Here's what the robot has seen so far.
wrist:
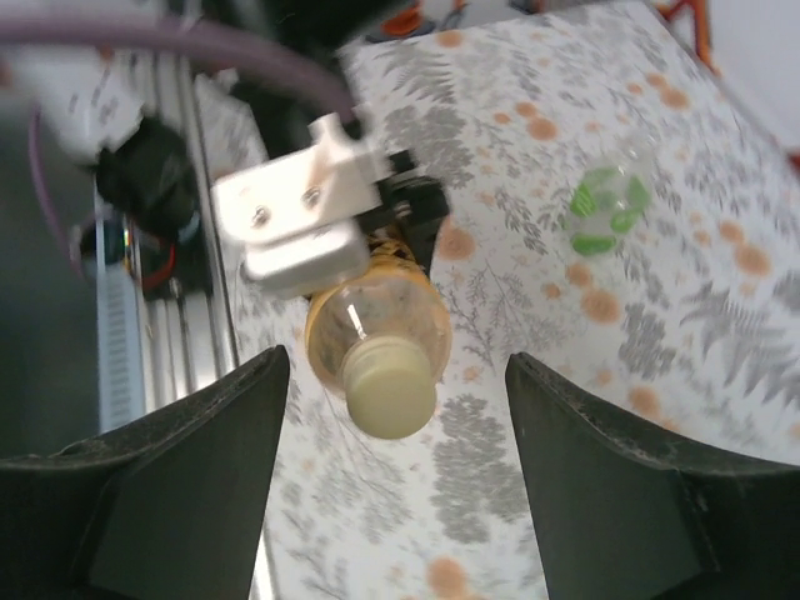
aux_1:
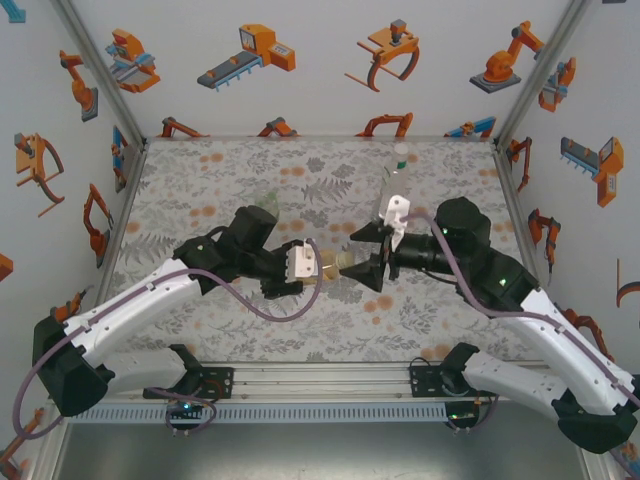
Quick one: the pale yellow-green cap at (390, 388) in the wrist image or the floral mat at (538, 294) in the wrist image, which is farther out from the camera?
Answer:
floral mat
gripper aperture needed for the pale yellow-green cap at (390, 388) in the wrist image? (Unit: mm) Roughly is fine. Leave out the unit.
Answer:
29
